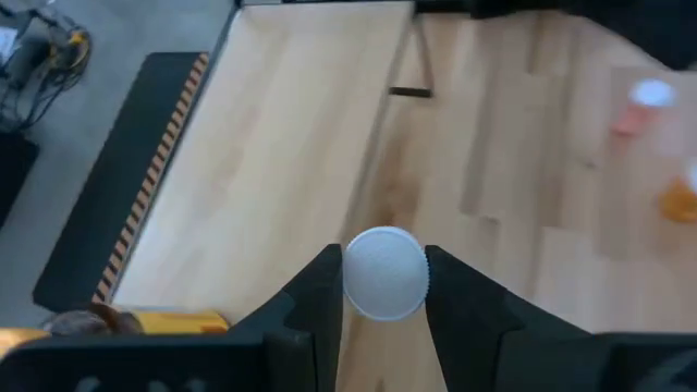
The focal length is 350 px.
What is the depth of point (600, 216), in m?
0.343
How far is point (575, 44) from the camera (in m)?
0.406
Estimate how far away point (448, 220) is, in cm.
39.0
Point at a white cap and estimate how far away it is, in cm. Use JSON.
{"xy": [386, 262], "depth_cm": 9.9}
